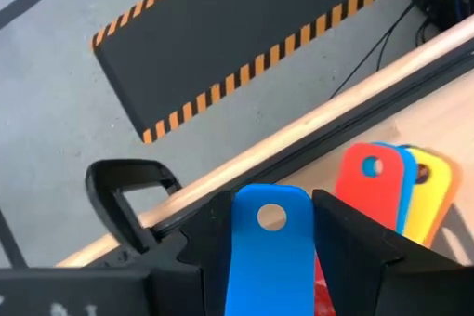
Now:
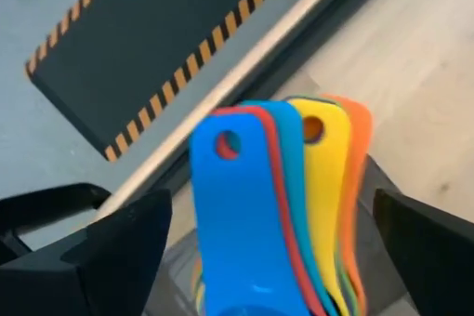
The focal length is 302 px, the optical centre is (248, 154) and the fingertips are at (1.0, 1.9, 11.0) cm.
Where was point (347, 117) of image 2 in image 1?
[449, 170]
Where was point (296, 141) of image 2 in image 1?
[411, 178]
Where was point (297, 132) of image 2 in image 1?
[413, 172]
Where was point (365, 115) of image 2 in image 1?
[460, 172]
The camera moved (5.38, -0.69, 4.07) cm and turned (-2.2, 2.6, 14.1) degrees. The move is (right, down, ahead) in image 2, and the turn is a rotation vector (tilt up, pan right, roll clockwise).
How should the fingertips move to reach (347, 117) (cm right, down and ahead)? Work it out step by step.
In image 1: (449, 170)
Lens distortion: small
Without the rotation = (449, 170) rotated by (2.2, -2.6, -14.1) degrees = (427, 112)
Parallax in x = 427 - 347 = 80 px
Pixels from centre = 427 - 248 = 179 px
Depth = (focal length * move right - pixels from centre * move ahead) / parallax = (302 * 5.38 - 179 * 4.07) / 80 = (1624.76 - 728.53) / 80 = 896.23 / 80 = 11.2 cm
Right of the camera = (x - centre x) * depth / focal length = (347 - 248) * 11.2 / 302 = 3.7 cm
Down from the camera = (y - centre y) * depth / focal length = (117 - 154) * 11.2 / 302 = -1.4 cm
From the fingertips = (right, down, depth) - fingertips = (3.7, -1.4, 11.2) - (1.0, 1.9, 11.0) = (2.7, -3.3, 0.2) cm
If I closed now, would that point be between the fingertips? no
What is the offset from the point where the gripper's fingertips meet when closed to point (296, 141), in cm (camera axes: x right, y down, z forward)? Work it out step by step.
In image 1: (411, 178)
Lens distortion: small
Without the rotation = (411, 178) rotated by (2.2, -2.6, -14.1) degrees = (393, 128)
Parallax in x = 393 - 296 = 97 px
Pixels from centre = 393 - 248 = 145 px
Depth = (focal length * move right - pixels from centre * move ahead) / parallax = (302 * 5.38 - 145 * 4.07) / 97 = (1624.76 - 590.15) / 97 = 1034.61 / 97 = 10.7 cm
Right of the camera = (x - centre x) * depth / focal length = (296 - 248) * 10.7 / 302 = 1.7 cm
Down from the camera = (y - centre y) * depth / focal length = (141 - 154) * 10.7 / 302 = -0.5 cm
From the fingertips = (right, down, depth) - fingertips = (1.7, -0.5, 10.7) - (1.0, 1.9, 11.0) = (0.7, -2.4, -0.3) cm
If I closed now, would that point be between the fingertips? no
